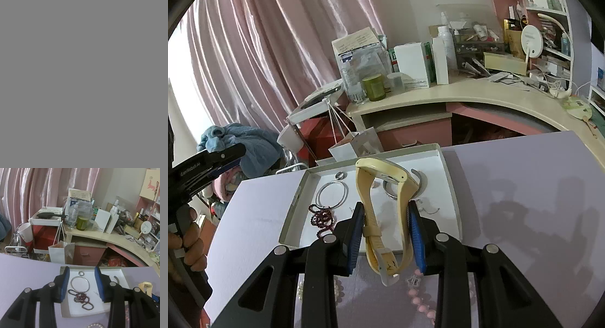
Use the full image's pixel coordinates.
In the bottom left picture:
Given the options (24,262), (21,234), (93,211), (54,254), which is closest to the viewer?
(24,262)

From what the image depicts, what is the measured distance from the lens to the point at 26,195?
56.3 centimetres

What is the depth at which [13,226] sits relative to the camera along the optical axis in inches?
29.43

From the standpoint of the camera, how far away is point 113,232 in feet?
2.644

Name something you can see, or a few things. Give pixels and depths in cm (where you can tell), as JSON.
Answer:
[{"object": "paper bag", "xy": [58, 253], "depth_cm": 56.3}, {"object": "dark red bead necklace", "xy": [82, 298]}, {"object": "small ring", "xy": [81, 273]}, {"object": "open cuff", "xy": [116, 279], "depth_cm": 33.8}, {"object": "cluttered curved desk", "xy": [109, 239], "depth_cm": 65.7}, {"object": "silver bangle", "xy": [80, 283]}]

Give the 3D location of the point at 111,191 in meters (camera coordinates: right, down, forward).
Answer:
(0.363, -0.663, 0.761)

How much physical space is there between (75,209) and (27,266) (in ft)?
1.481

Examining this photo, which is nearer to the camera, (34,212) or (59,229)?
(59,229)

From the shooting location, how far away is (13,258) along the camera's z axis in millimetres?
289

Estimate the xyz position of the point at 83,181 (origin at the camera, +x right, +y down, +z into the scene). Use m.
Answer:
(0.029, -0.693, 0.665)

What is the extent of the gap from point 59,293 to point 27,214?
0.948 m

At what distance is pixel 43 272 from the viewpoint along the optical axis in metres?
0.292

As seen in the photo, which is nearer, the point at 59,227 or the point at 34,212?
the point at 59,227

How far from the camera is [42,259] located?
0.733m

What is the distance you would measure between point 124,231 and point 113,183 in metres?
0.595

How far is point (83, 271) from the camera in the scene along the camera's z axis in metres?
0.338

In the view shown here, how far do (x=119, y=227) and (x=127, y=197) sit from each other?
46.8 centimetres

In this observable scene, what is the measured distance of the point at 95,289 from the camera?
0.284 meters
